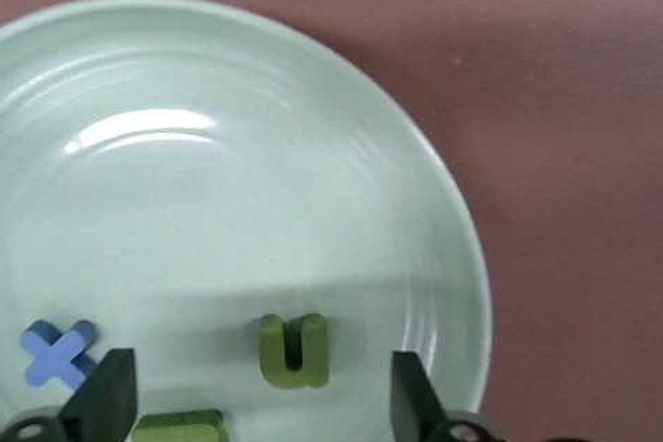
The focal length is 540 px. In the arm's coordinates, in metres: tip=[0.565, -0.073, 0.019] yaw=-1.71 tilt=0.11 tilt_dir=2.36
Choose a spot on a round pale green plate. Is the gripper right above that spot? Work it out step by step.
Round pale green plate: pixel (167, 170)
Where the gripper would land: (267, 365)
Gap right in the image ≈ -0.032 m
Gap up in the image ≈ 0.065 m
Image right, in the arm's axes = (cos(yaw), sin(yaw)) = (cos(-1.71), sin(-1.71)) = (-0.139, -0.990)
Image up, in the arm's axes = (-sin(yaw), cos(yaw)) = (0.990, -0.139)
Move = gap right · image right + gap up · image up = -0.032 · (-0.139, -0.990) + 0.065 · (0.990, -0.139) = (0.069, 0.023) m
Target = tip + move = (0.565, -0.073) + (0.069, 0.023) = (0.634, -0.050) m
Distance to move = √(0.069² + 0.023²) = 0.073 m
Lined up (within 0.02 m)? 0.073 ≥ 0.02, so no
